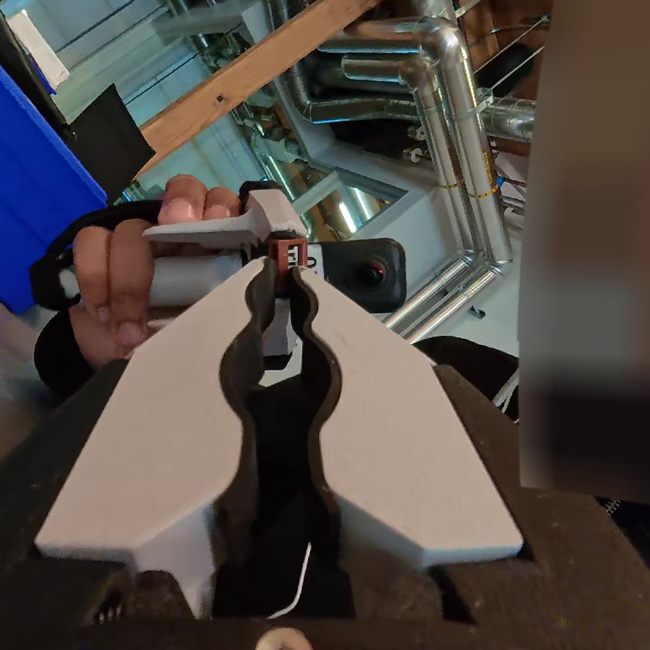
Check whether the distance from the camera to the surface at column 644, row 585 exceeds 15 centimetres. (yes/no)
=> no
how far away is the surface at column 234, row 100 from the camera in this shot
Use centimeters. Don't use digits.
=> two hundred seventy-eight centimetres
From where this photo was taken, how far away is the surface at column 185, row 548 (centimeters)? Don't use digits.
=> seven centimetres
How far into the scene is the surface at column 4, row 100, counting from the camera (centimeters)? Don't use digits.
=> twenty-nine centimetres
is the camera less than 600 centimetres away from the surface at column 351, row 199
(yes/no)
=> yes
